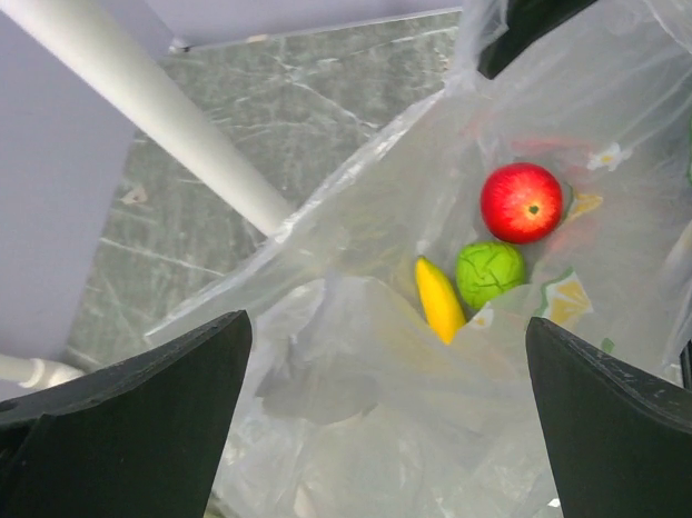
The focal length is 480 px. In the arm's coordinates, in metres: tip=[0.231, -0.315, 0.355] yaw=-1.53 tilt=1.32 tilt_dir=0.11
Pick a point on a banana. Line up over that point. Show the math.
Banana: at (436, 291)
Going straight down, the gripper lands at: (493, 432)
Error right in the picture ≈ -0.043 m
Error up in the picture ≈ 0.129 m
Picture right, in the arm's axes = (cos(yaw), sin(yaw)) = (cos(-1.53), sin(-1.53)) = (0.041, -0.999)
Picture up, in the arm's axes = (-sin(yaw), cos(yaw)) = (0.999, 0.041)
Move = error right × picture right + error up × picture up = -0.043 × (0.041, -0.999) + 0.129 × (0.999, 0.041) = (0.127, 0.048) m
Goal = tip + move = (0.231, -0.315) + (0.127, 0.048) = (0.358, -0.267) m
Length of the move = √(0.127² + 0.048²) = 0.136 m
Lined up to begin with (within 0.02 m)? 0.136 ≥ 0.02, so no
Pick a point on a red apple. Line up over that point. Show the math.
Red apple: at (521, 195)
Going straight down, the gripper lands at: (493, 432)
Error right in the picture ≈ 0.047 m
Error up in the picture ≈ 0.193 m
Picture right, in the arm's axes = (cos(yaw), sin(yaw)) = (cos(-1.53), sin(-1.53)) = (0.041, -0.999)
Picture up, in the arm's axes = (-sin(yaw), cos(yaw)) = (0.999, 0.041)
Move = error right × picture right + error up × picture up = 0.047 × (0.041, -0.999) + 0.193 × (0.999, 0.041) = (0.195, -0.039) m
Goal = tip + move = (0.231, -0.315) + (0.195, -0.039) = (0.426, -0.354) m
Length of the move = √(0.195² + (-0.039)²) = 0.199 m
Lined up to begin with (within 0.02 m)? 0.199 ≥ 0.02, so no
